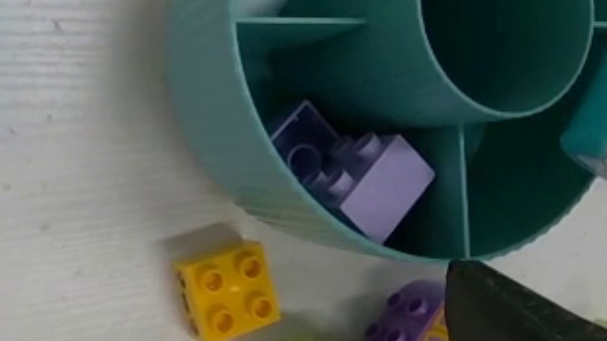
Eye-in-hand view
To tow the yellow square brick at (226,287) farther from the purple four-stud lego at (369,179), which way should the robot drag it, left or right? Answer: left
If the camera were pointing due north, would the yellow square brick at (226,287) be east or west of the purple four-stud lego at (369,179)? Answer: west
